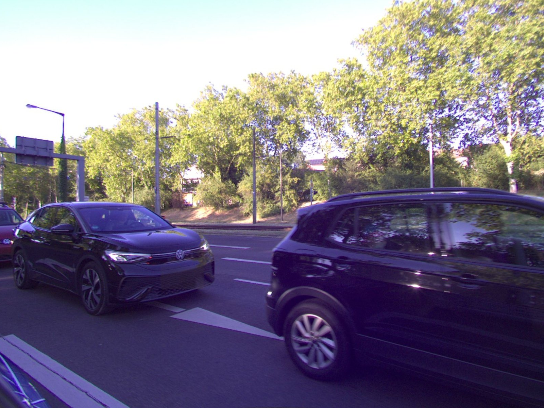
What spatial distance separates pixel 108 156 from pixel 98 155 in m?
2.21

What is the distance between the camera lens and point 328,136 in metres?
44.5

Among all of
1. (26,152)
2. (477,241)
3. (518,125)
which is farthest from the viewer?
(518,125)

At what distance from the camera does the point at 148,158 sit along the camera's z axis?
58.2 meters

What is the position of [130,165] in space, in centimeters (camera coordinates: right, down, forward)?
(-2696, -719, 6514)

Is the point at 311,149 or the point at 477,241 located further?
the point at 311,149

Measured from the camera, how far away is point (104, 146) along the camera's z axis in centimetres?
6042

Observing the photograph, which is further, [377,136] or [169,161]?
[169,161]

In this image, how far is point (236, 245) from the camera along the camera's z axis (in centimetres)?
1393

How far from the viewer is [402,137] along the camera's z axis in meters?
34.9

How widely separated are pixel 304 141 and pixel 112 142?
126 ft

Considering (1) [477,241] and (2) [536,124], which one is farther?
(2) [536,124]

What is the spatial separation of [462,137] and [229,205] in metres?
34.7

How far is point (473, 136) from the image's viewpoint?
39.1 metres

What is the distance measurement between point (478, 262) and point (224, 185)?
62532 millimetres

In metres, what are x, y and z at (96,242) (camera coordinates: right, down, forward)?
(-2.67, 0.57, 5.23)

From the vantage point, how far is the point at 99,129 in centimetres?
6188

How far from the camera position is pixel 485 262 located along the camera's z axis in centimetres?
283

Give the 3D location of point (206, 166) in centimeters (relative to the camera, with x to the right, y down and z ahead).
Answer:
(-1102, -620, 5721)

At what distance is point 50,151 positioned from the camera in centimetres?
2780

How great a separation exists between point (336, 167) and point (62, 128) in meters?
34.5

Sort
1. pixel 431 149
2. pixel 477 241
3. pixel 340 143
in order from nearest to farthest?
pixel 477 241
pixel 431 149
pixel 340 143

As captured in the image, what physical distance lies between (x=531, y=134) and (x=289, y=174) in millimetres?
31296
